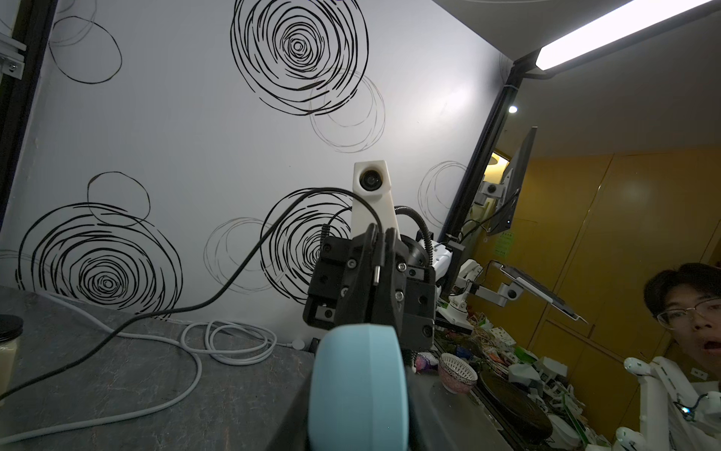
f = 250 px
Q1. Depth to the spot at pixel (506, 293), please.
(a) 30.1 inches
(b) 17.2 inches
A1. a

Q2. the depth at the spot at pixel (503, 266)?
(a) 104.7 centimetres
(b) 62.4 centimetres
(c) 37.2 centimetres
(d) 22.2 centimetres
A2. b

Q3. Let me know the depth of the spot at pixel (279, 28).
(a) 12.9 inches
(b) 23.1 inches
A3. b

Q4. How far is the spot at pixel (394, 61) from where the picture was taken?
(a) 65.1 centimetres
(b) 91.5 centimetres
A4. a

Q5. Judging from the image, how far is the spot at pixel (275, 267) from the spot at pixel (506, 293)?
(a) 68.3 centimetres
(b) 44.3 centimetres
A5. a

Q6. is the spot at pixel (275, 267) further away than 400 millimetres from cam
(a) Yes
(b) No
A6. a

